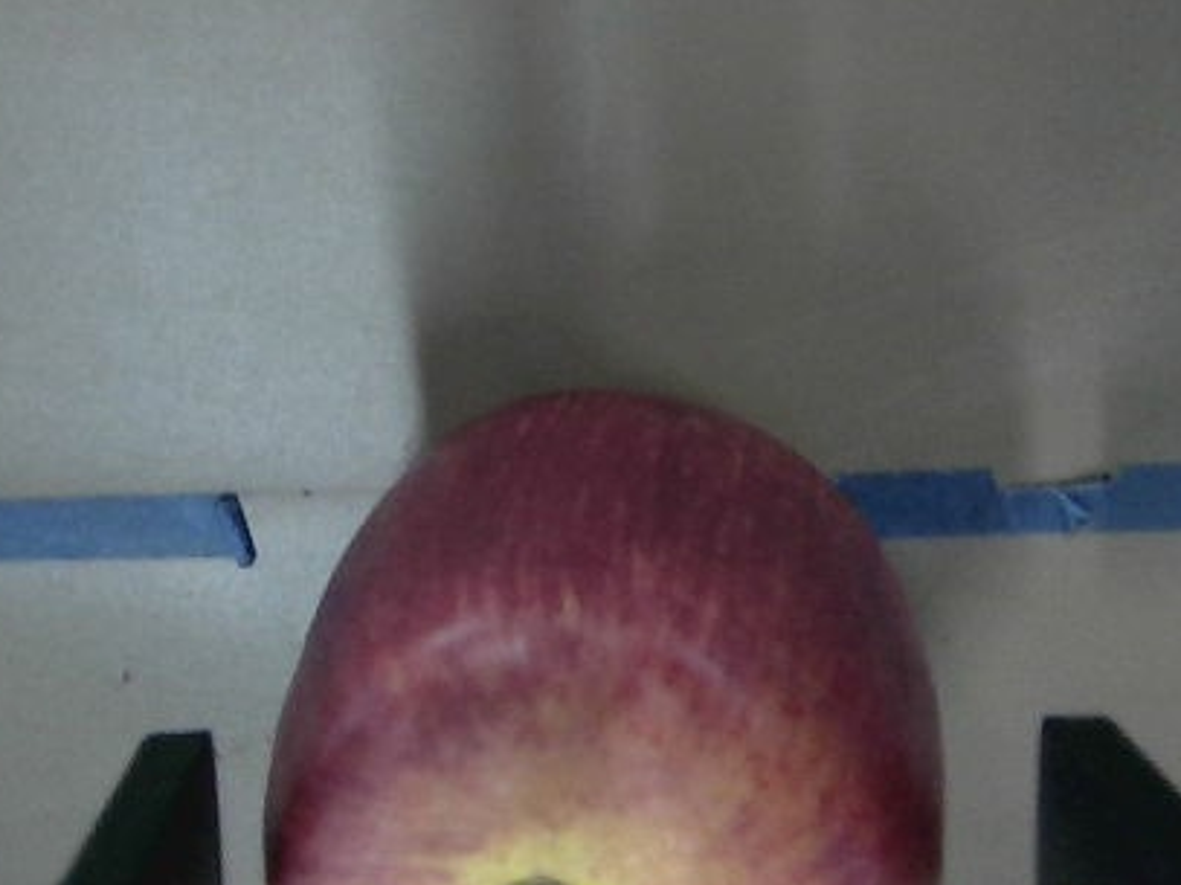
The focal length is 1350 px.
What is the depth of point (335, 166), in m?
0.174
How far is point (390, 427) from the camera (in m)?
0.184
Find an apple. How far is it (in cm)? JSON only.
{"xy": [613, 718], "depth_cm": 12.2}
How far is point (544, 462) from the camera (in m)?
0.145
